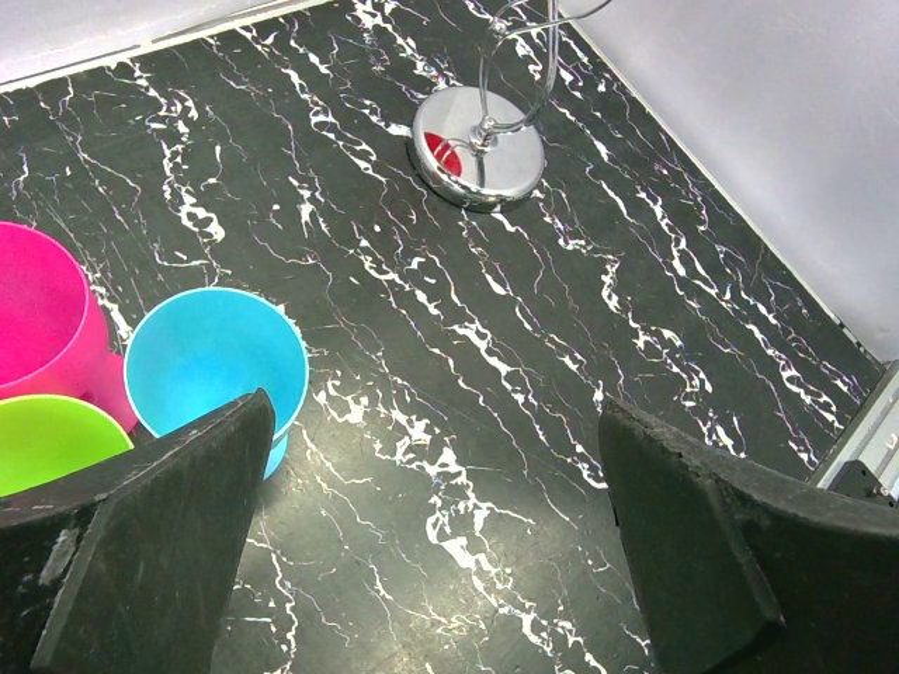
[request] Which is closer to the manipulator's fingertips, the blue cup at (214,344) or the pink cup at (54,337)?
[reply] The nearer one: the blue cup.
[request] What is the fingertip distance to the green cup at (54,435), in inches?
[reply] The gap is 8.0 in.
